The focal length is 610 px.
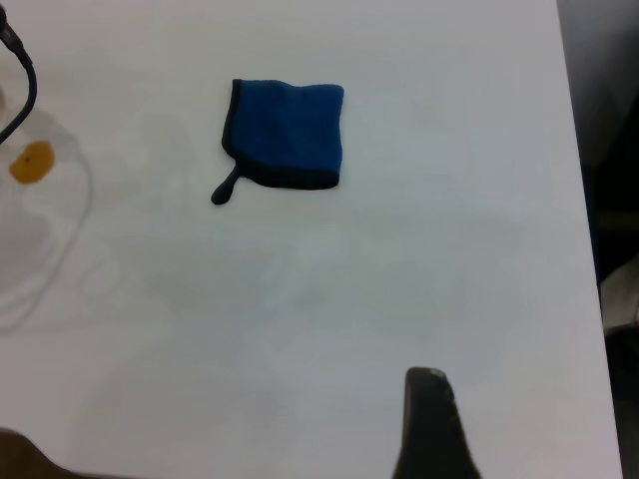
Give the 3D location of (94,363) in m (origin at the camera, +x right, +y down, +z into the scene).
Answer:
(-0.172, 0.093, 0.479)

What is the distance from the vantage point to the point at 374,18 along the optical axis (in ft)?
2.21

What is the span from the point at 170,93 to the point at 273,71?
0.11 metres

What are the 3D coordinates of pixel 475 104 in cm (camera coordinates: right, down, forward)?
(16.2, -14.1, 61.2)

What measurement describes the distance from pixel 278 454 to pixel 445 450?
37.6 cm

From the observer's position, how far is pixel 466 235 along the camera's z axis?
1.764ft

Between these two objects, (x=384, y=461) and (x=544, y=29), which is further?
(x=544, y=29)

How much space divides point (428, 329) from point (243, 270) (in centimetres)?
16.3

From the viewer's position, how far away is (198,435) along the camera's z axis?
1.483 feet

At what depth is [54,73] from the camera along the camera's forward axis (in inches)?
24.82

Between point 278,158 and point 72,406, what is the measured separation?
27.3 cm

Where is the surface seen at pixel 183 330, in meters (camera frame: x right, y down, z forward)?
(-0.106, 0.070, 0.492)

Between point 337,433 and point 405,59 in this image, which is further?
point 405,59

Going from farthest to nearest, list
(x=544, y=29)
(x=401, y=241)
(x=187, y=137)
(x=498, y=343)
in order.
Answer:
(x=544, y=29)
(x=187, y=137)
(x=401, y=241)
(x=498, y=343)

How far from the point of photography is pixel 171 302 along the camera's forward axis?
50.5cm

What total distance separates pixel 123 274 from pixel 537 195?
37.5 cm

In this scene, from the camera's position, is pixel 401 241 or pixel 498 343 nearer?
pixel 498 343

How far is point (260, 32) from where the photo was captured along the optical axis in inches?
26.07

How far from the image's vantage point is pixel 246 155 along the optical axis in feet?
1.87

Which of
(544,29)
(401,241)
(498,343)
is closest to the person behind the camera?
(498,343)

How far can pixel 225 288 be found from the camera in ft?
1.68

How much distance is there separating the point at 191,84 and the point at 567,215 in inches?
15.20

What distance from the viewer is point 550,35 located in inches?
26.04
